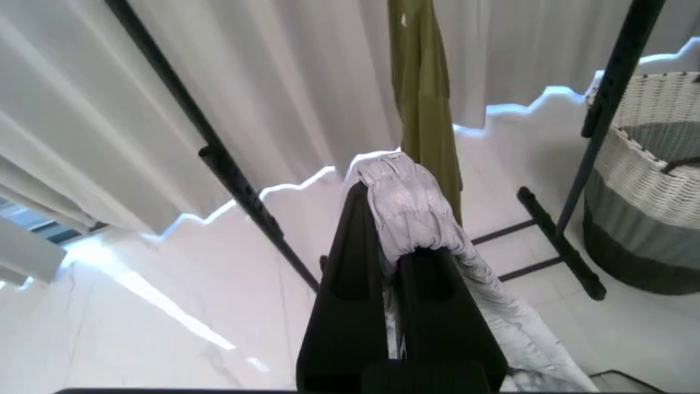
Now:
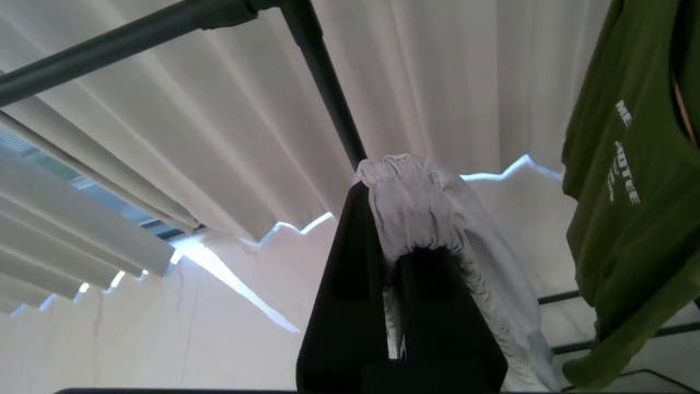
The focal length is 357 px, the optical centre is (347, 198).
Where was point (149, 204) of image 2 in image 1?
[29, 198]
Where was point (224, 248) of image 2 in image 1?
[125, 246]
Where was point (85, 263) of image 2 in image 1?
out of view
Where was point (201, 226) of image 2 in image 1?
[100, 224]
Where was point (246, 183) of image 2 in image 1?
[139, 170]
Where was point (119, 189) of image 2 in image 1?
out of view
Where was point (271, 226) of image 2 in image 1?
[174, 218]
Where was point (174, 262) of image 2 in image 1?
[65, 265]
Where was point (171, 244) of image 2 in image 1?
[63, 248]
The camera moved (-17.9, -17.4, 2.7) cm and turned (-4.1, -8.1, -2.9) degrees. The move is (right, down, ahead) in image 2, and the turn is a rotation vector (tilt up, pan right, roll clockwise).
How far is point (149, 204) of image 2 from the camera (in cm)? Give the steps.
Match in image 1: (29, 198)
Lens distortion: small
Without the rotation = (29, 198) rotated by (4.1, 8.1, 2.9) degrees = (110, 160)
Parallax in y = 160 - 204 = -44 px
Pixels from centre = 160 - 198 = -38 px
Depth = (focal length * move down - pixels from centre * move ahead) / parallax = (357 * (-17.4) - (-38) * 2.7) / (-44) = (-6211.8 - (-102.6)) / (-44) = -6109.2 / (-44) = 138.8 cm
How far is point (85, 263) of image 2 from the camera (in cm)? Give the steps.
Match in image 1: out of view, so can't triangulate
Estimated depth: about 154.3 cm
